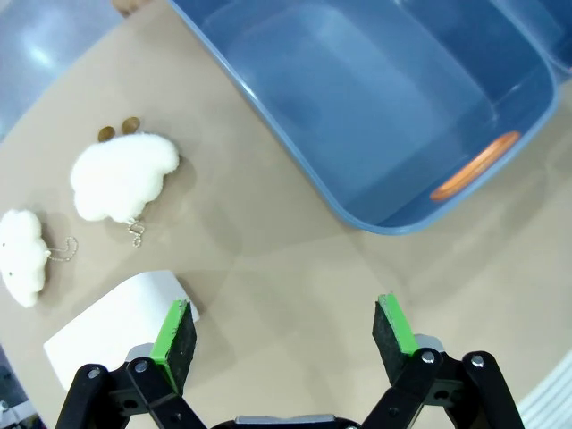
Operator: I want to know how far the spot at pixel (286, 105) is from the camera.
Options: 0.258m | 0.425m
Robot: 0.258m
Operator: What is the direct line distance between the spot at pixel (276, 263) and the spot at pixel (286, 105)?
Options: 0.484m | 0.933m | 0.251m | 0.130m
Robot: 0.130m
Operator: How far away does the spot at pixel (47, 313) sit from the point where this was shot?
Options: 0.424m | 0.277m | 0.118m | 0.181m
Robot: 0.277m
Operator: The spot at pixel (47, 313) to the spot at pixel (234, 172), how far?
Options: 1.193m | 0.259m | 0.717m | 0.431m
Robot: 0.259m
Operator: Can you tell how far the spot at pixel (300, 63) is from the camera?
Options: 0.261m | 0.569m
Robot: 0.261m
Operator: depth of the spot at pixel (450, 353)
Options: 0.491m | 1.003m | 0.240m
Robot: 0.240m
